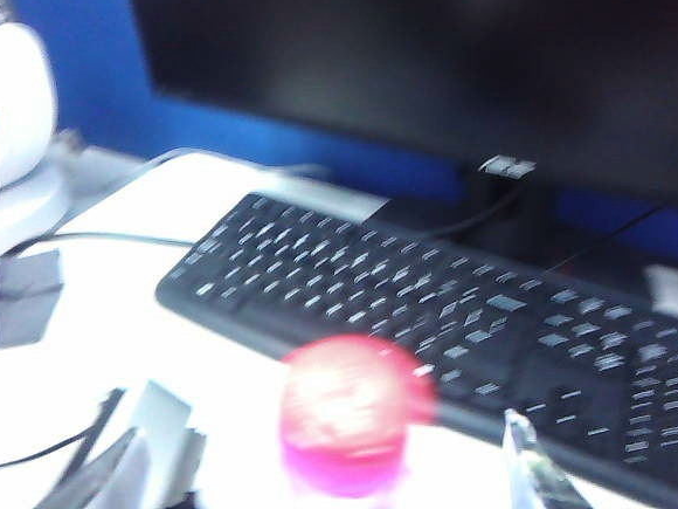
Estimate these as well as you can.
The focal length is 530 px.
What is the distance between the camera and the cap located at x=346, y=415?
Answer:
~108 mm.
